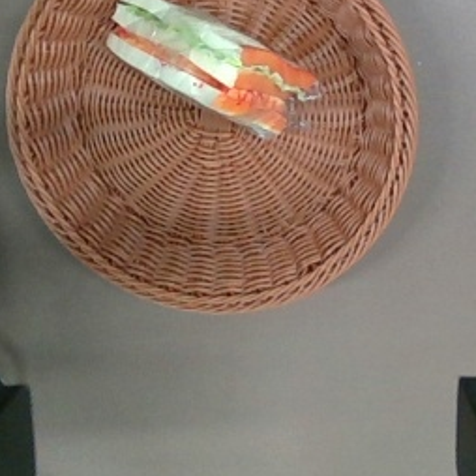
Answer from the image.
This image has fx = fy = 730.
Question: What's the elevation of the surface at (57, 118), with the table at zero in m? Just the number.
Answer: 0.03

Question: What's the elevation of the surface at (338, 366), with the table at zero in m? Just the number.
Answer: 0.00

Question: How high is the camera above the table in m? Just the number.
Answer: 0.56

